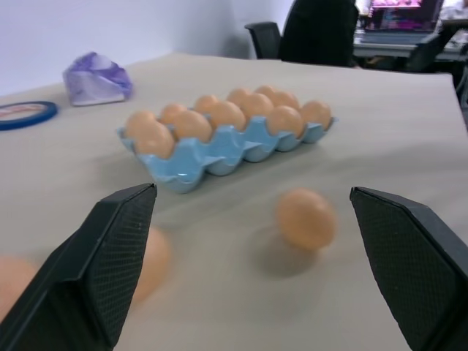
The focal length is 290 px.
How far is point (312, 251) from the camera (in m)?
0.203
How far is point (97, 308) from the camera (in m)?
0.061
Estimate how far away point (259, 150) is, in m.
0.297
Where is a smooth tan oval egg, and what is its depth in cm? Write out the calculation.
Pixel: (314, 111)
Opposite edges: (302, 108), (331, 118)
Size in the image = √((331 - 302)² + (118 - 108)²) = 31 px
Real size ≈ 3.8 cm
Distance = focal length × real size / size in the image = 290 × 3.8 / 31 = 35.5 cm
